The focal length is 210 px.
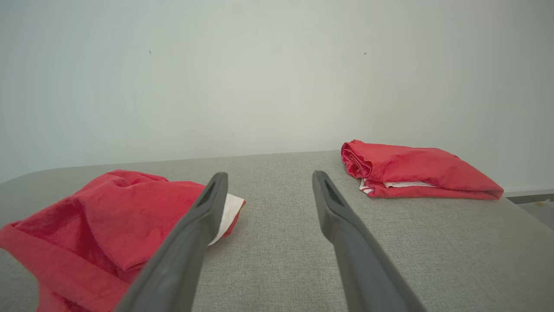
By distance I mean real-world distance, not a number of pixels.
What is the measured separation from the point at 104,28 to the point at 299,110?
0.552 metres

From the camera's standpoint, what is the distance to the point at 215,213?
91mm

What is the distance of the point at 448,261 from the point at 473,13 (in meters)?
0.639

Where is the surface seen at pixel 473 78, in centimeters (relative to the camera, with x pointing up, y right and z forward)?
(25.6, 53.6, 55.6)

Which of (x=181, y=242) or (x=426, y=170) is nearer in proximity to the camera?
(x=181, y=242)

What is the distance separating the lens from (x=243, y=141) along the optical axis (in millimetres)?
649

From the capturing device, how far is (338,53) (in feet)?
1.780

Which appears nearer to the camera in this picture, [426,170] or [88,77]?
[426,170]

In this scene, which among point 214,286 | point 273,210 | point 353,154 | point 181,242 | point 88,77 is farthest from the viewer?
point 88,77

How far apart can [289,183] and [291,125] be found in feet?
1.042

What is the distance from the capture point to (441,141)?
63.5 centimetres

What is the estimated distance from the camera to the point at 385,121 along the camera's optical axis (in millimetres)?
615

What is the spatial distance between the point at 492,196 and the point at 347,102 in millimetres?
394

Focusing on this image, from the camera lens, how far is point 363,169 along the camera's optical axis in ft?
1.070

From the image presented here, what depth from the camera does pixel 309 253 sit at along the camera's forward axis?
231 millimetres

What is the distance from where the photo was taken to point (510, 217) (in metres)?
0.265

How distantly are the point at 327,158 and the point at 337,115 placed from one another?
0.757 feet

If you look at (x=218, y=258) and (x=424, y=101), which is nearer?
(x=218, y=258)

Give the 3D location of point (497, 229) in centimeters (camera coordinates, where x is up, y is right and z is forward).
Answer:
(-7.0, 27.3, 25.0)

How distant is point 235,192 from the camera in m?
0.335

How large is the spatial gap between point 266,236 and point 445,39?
66.2cm

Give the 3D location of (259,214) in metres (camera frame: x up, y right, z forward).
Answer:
(-0.057, -0.023, 0.288)

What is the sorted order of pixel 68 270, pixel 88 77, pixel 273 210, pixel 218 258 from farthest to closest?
1. pixel 88 77
2. pixel 273 210
3. pixel 218 258
4. pixel 68 270
